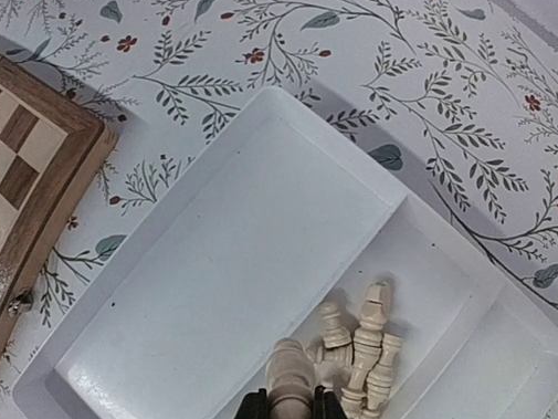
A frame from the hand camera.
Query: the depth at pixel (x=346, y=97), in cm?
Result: Close to 24.9 cm.
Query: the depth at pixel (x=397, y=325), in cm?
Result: Close to 21.7 cm.
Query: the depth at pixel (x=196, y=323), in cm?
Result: Close to 22.1 cm.
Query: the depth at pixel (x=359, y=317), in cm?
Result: Close to 21.8 cm.
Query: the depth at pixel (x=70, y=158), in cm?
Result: Close to 22.2 cm.
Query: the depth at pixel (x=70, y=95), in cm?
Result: Close to 26.0 cm.
